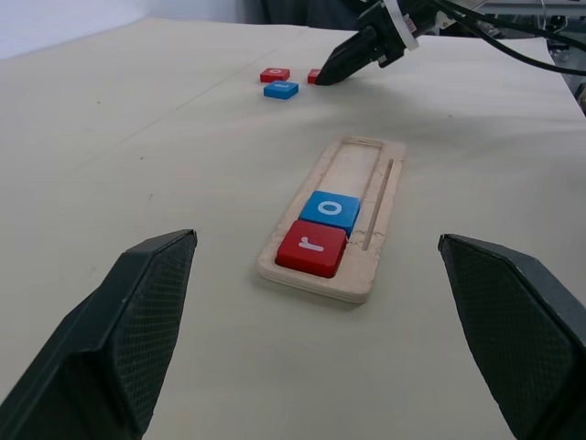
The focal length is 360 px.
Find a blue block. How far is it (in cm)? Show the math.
Location: (326, 208)
Opposite edges: (307, 200), (356, 218)
Span in the image = sqrt((356 - 307)^2 + (218 - 200)^2) = 52 px
Actual span ≈ 3.2 cm
Distance = focal length * actual span / span in the image = 360 * 3.2 / 52 = 22.2 cm
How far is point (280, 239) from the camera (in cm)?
20.7
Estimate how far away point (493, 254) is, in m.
0.077
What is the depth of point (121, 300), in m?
0.062
